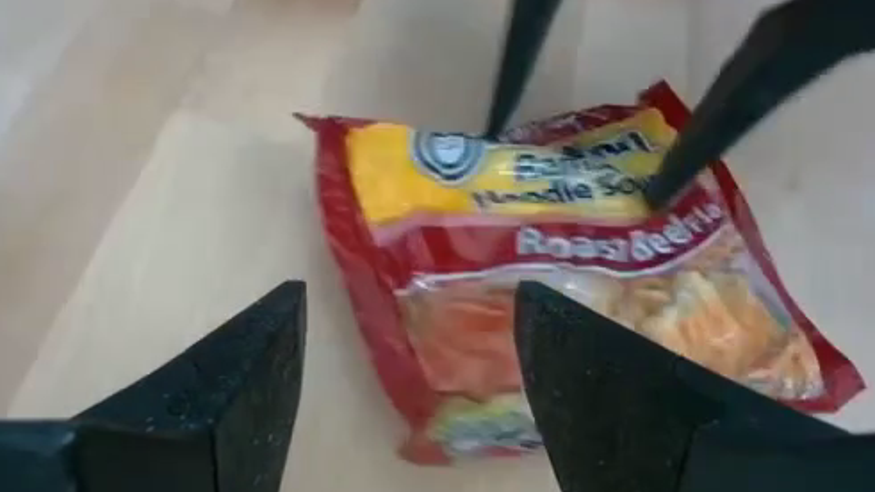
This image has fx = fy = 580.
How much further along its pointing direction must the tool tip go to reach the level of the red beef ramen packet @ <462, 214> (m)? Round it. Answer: 0.06 m in the pointing direction.
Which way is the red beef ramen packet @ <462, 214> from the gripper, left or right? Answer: Right, no doubt.
